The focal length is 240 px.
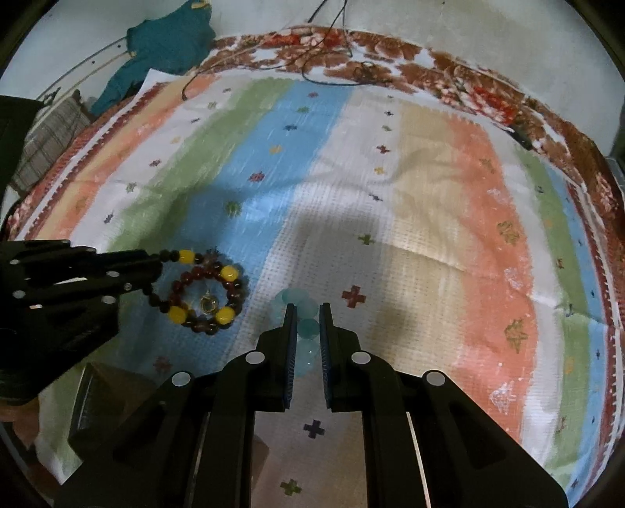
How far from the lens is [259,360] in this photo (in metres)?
0.073

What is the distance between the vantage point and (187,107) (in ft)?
1.262

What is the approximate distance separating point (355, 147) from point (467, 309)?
248 millimetres

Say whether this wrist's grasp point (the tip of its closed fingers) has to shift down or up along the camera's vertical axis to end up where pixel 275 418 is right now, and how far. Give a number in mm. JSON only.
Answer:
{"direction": "down", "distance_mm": 91}

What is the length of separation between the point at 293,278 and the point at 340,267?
4.2cm

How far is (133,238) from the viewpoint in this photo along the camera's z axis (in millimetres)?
229

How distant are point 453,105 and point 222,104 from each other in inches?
20.18

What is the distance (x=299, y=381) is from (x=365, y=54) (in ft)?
2.536

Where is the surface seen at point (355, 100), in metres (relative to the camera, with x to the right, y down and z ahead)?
(0.082, -0.294, 0.383)

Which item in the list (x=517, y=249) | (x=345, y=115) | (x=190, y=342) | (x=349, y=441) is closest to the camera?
(x=349, y=441)

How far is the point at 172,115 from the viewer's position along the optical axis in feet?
1.233

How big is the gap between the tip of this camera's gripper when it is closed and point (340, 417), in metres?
0.094

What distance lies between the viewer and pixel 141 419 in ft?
0.137

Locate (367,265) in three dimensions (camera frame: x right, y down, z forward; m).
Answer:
(0.050, 0.009, 0.215)

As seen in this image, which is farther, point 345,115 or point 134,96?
point 134,96

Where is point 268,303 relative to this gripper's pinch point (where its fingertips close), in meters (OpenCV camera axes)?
(-0.038, 0.005, 0.071)

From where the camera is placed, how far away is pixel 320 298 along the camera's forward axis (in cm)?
20.2

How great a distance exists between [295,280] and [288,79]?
0.476 meters

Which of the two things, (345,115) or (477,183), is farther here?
(345,115)

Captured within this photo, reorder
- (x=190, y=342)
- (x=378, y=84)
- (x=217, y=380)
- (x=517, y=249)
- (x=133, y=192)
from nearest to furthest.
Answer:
1. (x=217, y=380)
2. (x=190, y=342)
3. (x=517, y=249)
4. (x=133, y=192)
5. (x=378, y=84)

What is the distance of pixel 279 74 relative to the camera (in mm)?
457

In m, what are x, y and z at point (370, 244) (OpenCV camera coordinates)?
(0.056, -0.010, 0.224)

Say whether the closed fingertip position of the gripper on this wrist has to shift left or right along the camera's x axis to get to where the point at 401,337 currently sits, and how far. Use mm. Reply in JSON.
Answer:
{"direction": "right", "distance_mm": 74}

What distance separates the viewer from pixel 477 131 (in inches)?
14.31

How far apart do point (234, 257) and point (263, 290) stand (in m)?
0.046

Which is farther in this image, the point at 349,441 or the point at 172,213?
the point at 172,213

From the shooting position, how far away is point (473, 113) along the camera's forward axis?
404 millimetres
